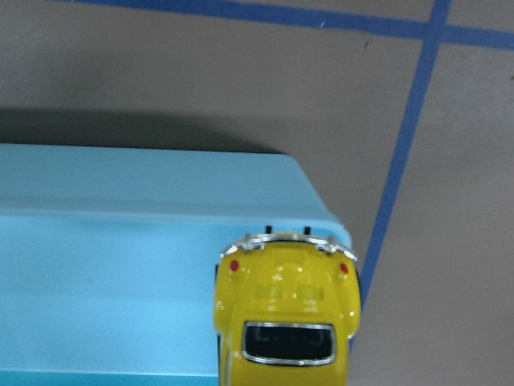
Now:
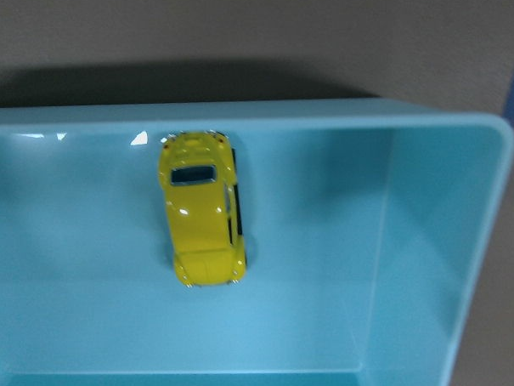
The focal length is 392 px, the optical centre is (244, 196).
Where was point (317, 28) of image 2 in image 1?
[226, 89]
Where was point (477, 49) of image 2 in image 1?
[368, 120]
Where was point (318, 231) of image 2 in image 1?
hidden
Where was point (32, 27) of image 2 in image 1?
out of view
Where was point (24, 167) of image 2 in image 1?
out of view
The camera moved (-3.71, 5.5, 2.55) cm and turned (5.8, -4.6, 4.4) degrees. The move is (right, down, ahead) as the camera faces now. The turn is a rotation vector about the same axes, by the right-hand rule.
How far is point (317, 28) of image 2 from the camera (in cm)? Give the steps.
Match in image 1: (226, 89)
Lens distortion: small
Corrected for the turn = (226, 89) rotated by (-5.8, 4.6, -4.4) degrees = (251, 131)
Parallax in y = 131 - 28 = 103 px
Pixels from centre = 131 - 196 = -65 px
Depth = (focal length * move down - pixels from centre * move ahead) / parallax = (392 * 5.5 - (-65) * 2.55) / 103 = (2156 - (-165.75)) / 103 = 2321.75 / 103 = 22.5 cm
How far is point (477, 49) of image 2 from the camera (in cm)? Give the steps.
Match in image 1: (368, 120)
Lens distortion: small
Corrected for the turn = (368, 120) rotated by (-5.8, 4.6, -4.4) degrees = (396, 148)
Parallax in y = 148 - 49 = 99 px
Pixels from centre = 148 - 196 = -48 px
Depth = (focal length * move down - pixels from centre * move ahead) / parallax = (392 * 5.5 - (-48) * 2.55) / 99 = (2156 - (-122.4)) / 99 = 2278.4 / 99 = 23.0 cm
